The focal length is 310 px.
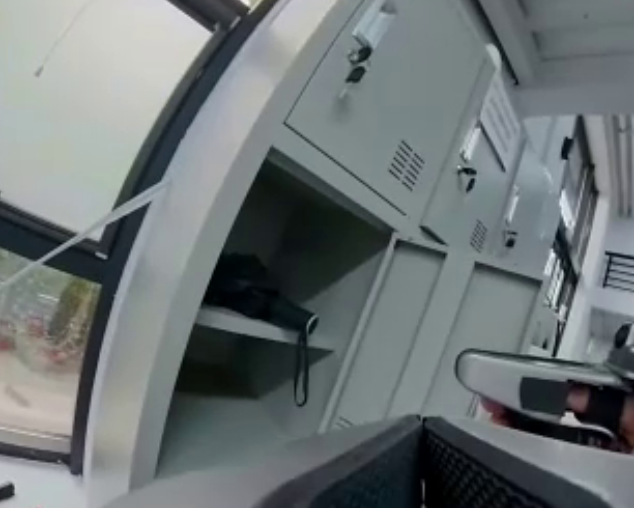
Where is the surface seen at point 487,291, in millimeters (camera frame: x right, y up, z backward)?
(240, -53, -396)

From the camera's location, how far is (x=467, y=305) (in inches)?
16.04

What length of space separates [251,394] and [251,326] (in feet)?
1.08

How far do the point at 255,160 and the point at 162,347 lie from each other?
0.22 meters

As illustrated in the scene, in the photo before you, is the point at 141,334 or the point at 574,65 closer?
the point at 141,334

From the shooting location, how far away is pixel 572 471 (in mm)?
47

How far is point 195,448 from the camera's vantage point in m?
0.43

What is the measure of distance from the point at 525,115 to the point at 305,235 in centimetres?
174.0

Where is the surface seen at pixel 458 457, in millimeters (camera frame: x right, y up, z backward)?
(38, -61, -75)

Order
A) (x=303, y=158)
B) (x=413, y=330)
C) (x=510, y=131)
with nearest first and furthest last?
(x=303, y=158)
(x=413, y=330)
(x=510, y=131)

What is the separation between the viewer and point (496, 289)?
0.39 m

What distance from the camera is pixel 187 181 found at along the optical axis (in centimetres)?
52.2

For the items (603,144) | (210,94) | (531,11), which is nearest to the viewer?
(210,94)

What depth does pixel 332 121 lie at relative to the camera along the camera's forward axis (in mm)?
401

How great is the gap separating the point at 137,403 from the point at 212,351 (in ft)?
1.52

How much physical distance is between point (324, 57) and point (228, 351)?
705 mm

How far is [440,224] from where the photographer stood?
0.55 m

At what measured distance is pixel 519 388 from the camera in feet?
0.44

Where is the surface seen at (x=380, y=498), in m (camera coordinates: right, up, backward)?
(0.014, -0.070, -0.075)

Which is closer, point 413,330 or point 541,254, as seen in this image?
point 413,330

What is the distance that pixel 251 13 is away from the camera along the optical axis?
93.4 cm

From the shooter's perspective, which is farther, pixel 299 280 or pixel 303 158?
pixel 299 280

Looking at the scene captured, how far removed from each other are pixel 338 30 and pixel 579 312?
625.9 cm
